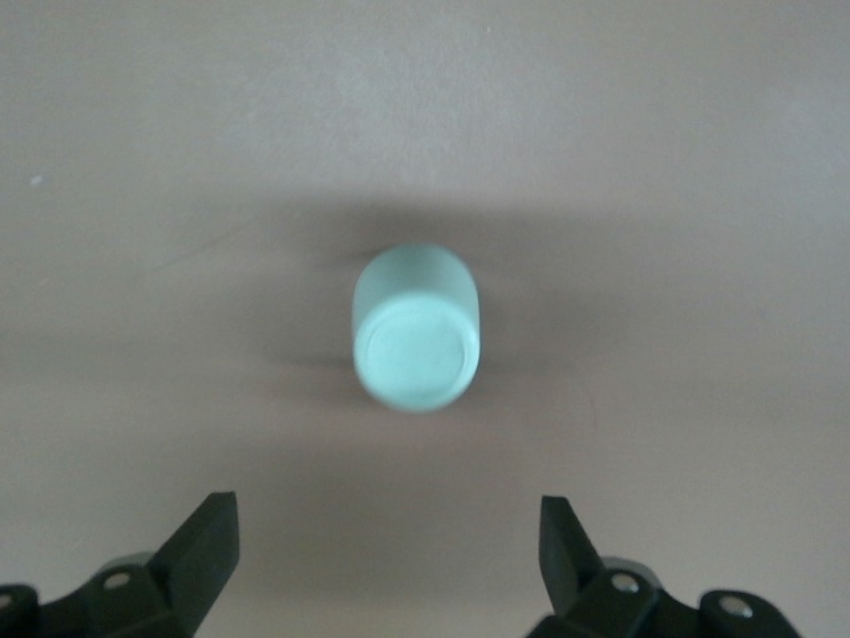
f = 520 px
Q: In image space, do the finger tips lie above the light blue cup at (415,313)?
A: No.
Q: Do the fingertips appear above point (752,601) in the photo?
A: Yes.
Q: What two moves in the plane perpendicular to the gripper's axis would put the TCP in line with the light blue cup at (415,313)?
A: The alignment correction needed for the light blue cup at (415,313) in the end effector's frame is 0.006 meters to the right and 0.055 meters up.
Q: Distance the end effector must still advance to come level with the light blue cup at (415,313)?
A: The light blue cup at (415,313) is 0.071 meters ahead.
